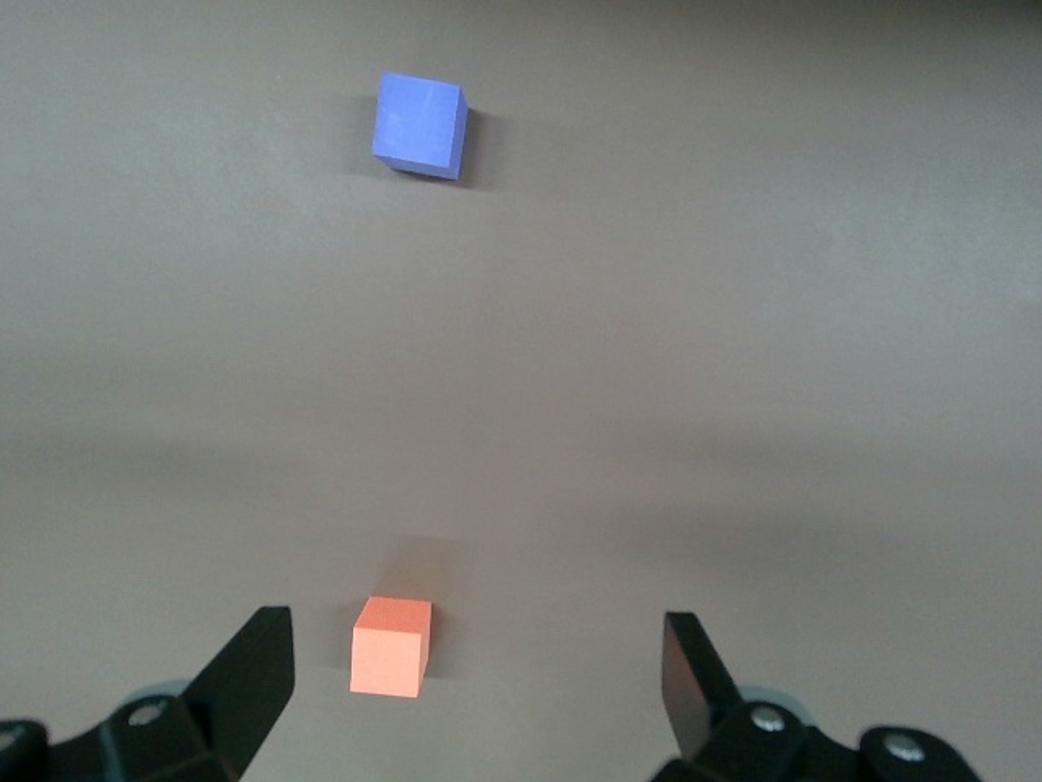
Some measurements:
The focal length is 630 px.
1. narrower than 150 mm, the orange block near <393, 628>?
Yep.
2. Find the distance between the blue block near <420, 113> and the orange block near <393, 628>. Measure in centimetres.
Roughly 42.8 cm.
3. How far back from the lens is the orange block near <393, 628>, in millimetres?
Roughly 557 mm.
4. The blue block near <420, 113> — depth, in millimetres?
Roughly 469 mm.
